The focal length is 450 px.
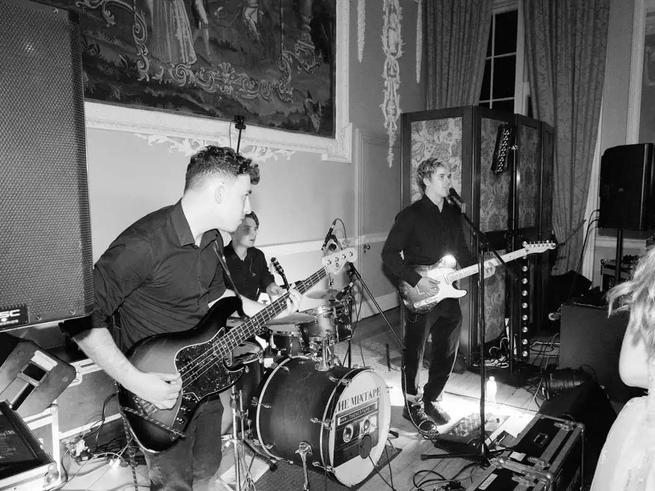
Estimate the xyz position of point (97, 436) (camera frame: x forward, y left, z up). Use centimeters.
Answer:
(292, 148, -123)

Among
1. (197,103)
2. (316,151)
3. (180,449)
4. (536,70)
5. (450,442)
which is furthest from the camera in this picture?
(536,70)

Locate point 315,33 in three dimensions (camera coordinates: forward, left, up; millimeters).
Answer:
(4888, 133, 2305)

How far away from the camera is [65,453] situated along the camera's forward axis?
2.85 m

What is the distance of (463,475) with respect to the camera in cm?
265

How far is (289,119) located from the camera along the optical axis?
465 cm

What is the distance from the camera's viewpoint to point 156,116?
3.50m

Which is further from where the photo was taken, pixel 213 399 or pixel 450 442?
pixel 450 442

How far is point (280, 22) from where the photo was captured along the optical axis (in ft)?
14.7

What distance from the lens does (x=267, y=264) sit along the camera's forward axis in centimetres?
428

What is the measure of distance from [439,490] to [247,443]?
4.18ft

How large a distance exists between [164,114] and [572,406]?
3.43 m

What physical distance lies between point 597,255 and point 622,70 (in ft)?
7.73

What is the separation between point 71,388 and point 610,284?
533 centimetres

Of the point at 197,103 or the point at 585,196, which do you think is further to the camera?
the point at 585,196

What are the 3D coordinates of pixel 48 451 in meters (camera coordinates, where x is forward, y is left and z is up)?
(2.43, 1.50, -1.11)

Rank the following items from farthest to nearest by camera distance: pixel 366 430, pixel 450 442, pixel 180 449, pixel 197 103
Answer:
pixel 197 103 → pixel 450 442 → pixel 366 430 → pixel 180 449

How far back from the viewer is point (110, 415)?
2.99 m

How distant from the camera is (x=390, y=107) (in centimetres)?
624

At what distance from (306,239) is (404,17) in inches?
147

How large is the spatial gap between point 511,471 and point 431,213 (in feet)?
6.27

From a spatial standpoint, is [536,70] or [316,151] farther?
[536,70]

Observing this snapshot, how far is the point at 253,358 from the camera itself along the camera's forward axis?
2309mm
